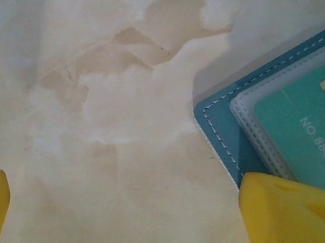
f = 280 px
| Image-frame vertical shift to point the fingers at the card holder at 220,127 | up |
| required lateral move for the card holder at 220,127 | right |
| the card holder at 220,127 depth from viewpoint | 99 millimetres |
